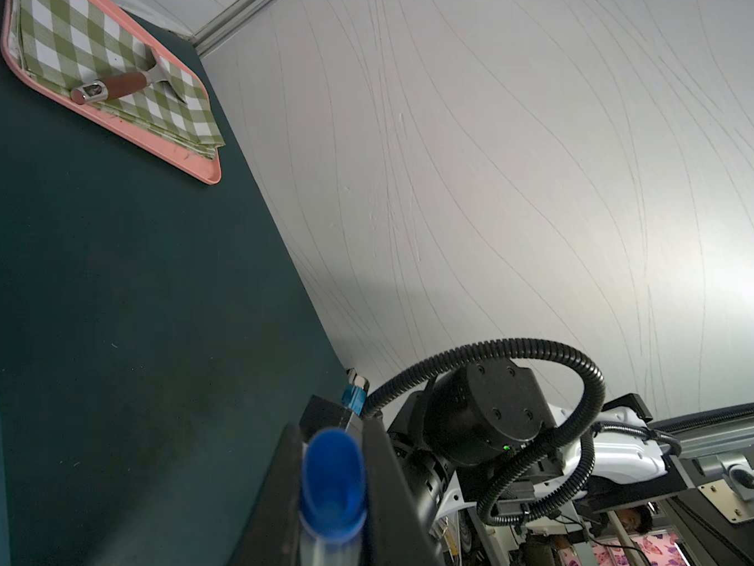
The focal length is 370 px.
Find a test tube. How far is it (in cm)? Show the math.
Position in the image: (334, 471)
Endpoints: (300, 504), (365, 504)
Size in the image = 365 - 300 = 65 px
True size ≈ 1.2 cm
Depth = focal length × true size / size in the image = 370 × 1.2 / 65 = 6.8 cm
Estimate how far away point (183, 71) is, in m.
0.619
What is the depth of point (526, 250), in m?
0.668
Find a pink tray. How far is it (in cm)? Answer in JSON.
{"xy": [205, 169], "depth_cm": 58.0}
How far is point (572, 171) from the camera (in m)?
0.627
